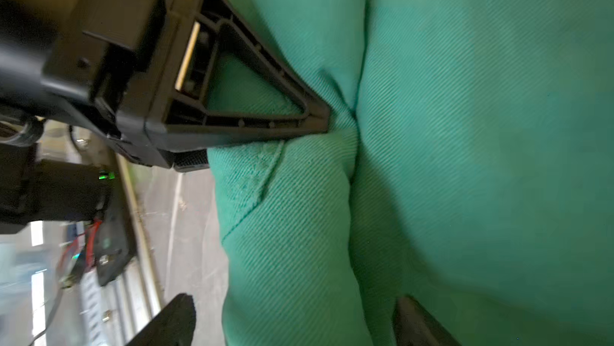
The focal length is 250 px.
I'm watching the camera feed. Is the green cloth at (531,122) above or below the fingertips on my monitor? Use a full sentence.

The green cloth at (531,122) appears above the fingertips in the shot.

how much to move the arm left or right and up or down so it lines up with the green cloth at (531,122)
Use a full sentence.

The in-plane displacement between the gripper axis and the green cloth amounts to 9 cm right and 6 cm up.

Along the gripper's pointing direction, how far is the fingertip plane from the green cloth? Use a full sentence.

The along-axis distance from the fingertips to the green cloth works out to 3 cm.

